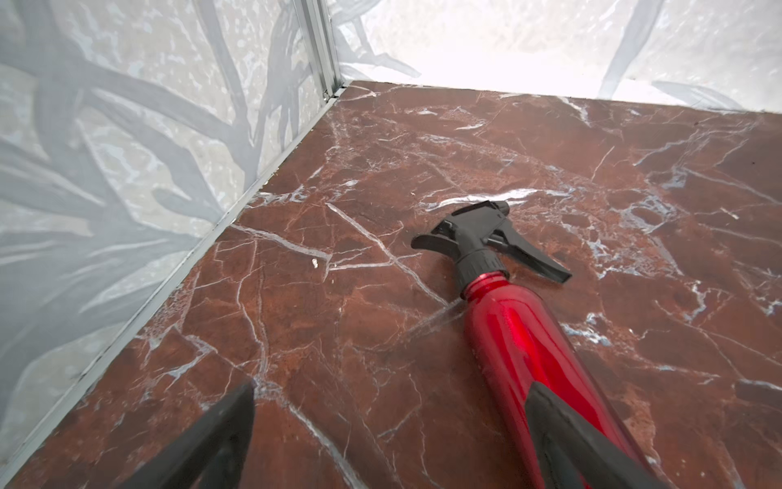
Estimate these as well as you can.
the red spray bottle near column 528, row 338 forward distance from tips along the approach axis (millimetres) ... 34
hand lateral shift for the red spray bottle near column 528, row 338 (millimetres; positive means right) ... +66
